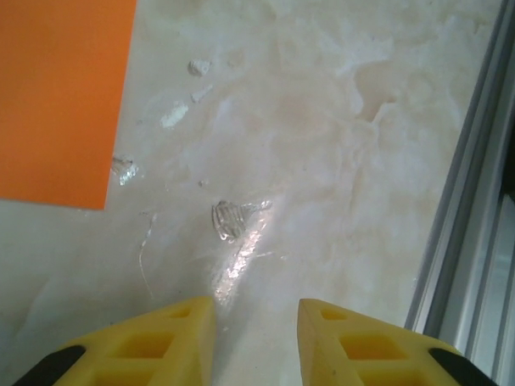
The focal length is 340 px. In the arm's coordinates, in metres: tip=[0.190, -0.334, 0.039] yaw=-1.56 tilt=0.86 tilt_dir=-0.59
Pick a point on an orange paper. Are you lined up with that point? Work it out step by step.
Orange paper: pixel (58, 40)
Where the gripper would land, going straight down: (217, 304)
Gap right in the picture ≈ -0.057 m
Gap up in the picture ≈ 0.080 m
Picture right, in the arm's axes = (cos(yaw), sin(yaw)) = (cos(-1.56), sin(-1.56)) = (0.011, -1.000)
Picture up, in the arm's axes = (-sin(yaw), cos(yaw)) = (1.000, 0.011)
Move = gap right * picture right + gap up * picture up = -0.057 * (0.011, -1.000) + 0.080 * (1.000, 0.011) = (0.079, 0.058) m
New position = tip + move = (0.190, -0.334) + (0.079, 0.058) = (0.269, -0.276) m
Distance to move = sqrt(0.079^2 + 0.058^2) = 0.098 m
Lined up (within 0.02 m)? 0.098 >= 0.02, so no
